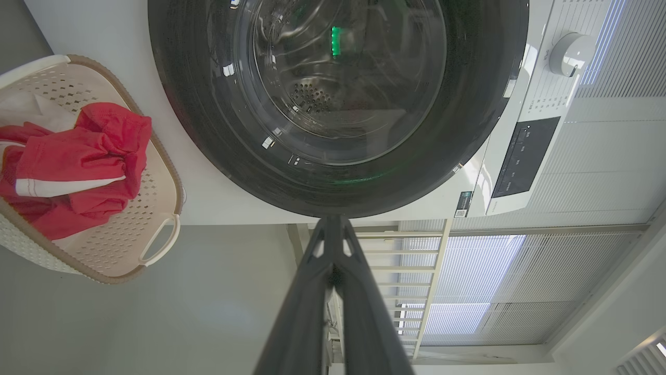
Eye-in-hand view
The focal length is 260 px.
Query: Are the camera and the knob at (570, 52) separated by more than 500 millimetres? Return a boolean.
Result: False
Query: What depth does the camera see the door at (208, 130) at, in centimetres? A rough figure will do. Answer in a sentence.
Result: The range from the camera to the door at (208, 130) is 37 centimetres.
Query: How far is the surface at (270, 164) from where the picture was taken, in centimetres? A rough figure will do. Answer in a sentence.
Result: In this image, the depth of the surface at (270, 164) is roughly 41 centimetres.
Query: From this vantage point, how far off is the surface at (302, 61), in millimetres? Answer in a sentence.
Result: The distance between the lens and the surface at (302, 61) is 385 millimetres.
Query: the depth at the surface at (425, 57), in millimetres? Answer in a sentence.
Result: Measured from the camera, the surface at (425, 57) is 350 millimetres away.
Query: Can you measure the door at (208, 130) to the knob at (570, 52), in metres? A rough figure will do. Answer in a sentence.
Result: The vector from the door at (208, 130) to the knob at (570, 52) has a length of 0.52 metres.
